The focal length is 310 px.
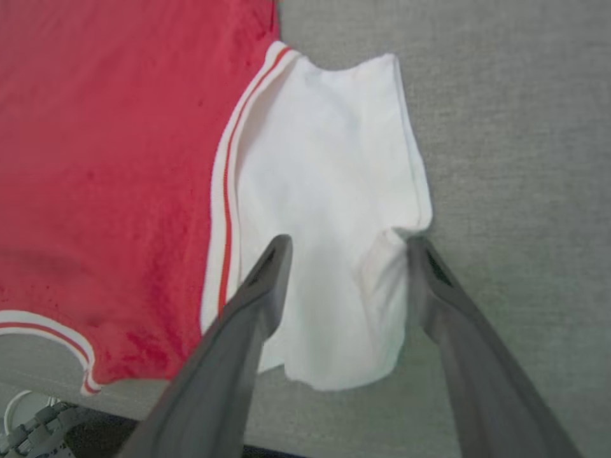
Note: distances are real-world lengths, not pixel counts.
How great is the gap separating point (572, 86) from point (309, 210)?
0.118 metres

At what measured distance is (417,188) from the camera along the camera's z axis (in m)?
0.120

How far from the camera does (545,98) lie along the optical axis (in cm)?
11.1

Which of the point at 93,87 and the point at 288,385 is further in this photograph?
the point at 93,87

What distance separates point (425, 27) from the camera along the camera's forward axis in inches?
5.24

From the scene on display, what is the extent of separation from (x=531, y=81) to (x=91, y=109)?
23.5cm

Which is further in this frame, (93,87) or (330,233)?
(93,87)

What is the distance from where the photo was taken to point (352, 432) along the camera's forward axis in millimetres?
132

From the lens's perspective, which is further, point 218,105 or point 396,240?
point 218,105

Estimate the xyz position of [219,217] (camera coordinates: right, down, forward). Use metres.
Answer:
(-0.040, -0.005, 0.150)

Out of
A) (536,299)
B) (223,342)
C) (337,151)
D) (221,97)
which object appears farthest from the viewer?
(221,97)

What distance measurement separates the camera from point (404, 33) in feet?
0.447

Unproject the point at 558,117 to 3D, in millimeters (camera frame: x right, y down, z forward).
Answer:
(99, -44, 108)

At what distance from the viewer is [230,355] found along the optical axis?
0.069 m

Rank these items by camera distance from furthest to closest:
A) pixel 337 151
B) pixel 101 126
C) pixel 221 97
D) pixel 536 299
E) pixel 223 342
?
pixel 101 126
pixel 221 97
pixel 337 151
pixel 536 299
pixel 223 342

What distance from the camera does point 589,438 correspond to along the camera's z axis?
0.096 m

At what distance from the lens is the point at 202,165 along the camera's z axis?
0.162 meters

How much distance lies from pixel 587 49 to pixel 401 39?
0.077 meters

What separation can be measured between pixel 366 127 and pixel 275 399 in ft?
0.422

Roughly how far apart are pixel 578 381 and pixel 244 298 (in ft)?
0.393

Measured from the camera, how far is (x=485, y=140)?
116mm

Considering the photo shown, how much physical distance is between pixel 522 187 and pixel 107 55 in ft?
0.795

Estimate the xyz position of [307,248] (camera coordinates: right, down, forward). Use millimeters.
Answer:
(1, 8, 133)
